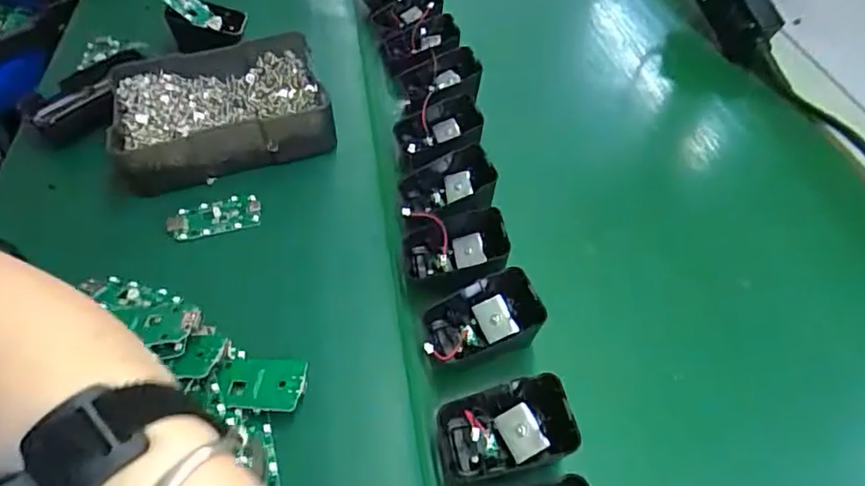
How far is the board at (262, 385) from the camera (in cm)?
31.7
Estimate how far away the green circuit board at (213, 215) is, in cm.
40.8
